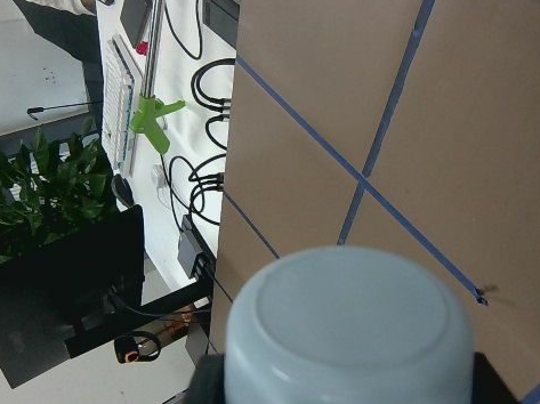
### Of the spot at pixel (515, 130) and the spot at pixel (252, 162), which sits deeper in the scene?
spot at pixel (252, 162)

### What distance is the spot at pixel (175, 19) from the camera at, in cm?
91.1

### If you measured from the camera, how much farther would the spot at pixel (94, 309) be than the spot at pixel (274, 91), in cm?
52.9

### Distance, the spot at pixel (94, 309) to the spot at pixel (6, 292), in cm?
23.1

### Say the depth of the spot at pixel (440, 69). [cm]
40.1

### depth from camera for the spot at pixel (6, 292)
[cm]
93.0

